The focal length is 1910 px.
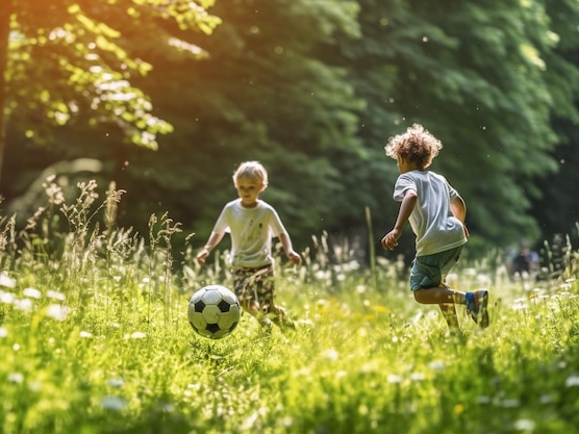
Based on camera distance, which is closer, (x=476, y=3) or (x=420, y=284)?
(x=420, y=284)

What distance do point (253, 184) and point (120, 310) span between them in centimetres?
255

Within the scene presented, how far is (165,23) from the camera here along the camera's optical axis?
97.8ft

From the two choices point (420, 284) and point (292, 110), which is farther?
point (292, 110)

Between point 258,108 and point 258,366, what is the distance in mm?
19005

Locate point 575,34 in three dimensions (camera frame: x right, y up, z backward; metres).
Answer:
(6.37, 4.06, -42.65)

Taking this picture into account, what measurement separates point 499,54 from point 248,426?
28447 mm

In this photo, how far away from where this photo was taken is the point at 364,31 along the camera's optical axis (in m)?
35.2

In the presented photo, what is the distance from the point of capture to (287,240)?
53.3ft

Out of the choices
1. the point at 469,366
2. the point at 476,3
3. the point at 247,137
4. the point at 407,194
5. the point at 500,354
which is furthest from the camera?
the point at 476,3

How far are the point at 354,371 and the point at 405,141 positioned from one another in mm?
6242

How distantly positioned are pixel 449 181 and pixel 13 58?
15269 millimetres

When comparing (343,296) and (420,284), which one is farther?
(343,296)

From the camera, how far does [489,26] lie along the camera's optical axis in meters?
36.8

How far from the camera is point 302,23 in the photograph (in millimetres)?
30527

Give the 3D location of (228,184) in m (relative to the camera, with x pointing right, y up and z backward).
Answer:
(-0.96, 0.51, -30.12)

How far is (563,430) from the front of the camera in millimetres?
7865

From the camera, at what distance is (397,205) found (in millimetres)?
36095

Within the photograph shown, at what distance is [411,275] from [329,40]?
17.4 metres

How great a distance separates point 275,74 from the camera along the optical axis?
3165cm

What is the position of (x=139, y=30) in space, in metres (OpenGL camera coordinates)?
(-1.80, 2.23, -22.83)

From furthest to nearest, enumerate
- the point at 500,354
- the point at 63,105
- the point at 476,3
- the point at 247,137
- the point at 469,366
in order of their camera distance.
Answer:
1. the point at 476,3
2. the point at 247,137
3. the point at 63,105
4. the point at 500,354
5. the point at 469,366

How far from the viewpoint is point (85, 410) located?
8.65m
